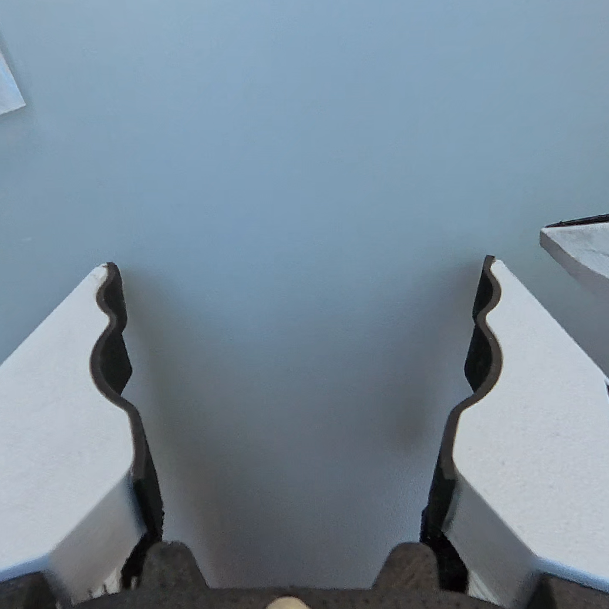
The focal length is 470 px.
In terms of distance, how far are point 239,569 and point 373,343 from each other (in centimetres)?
8.3

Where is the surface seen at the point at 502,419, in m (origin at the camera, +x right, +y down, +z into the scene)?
(0.033, 0.019, 0.080)

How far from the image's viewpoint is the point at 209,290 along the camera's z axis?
152mm

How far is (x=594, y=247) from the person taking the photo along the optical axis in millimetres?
114

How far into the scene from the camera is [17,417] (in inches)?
3.15

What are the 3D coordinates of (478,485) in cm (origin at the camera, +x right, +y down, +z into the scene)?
(2.5, 2.6, 6.9)

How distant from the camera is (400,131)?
153 mm

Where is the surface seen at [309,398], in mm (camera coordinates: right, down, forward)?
(2, 30, 151)

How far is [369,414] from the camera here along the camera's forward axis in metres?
0.151

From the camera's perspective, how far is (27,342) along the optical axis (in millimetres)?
97

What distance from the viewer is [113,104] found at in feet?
0.506

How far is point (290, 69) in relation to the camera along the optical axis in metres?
0.154

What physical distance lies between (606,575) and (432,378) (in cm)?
9.3

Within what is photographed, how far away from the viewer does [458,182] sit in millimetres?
152
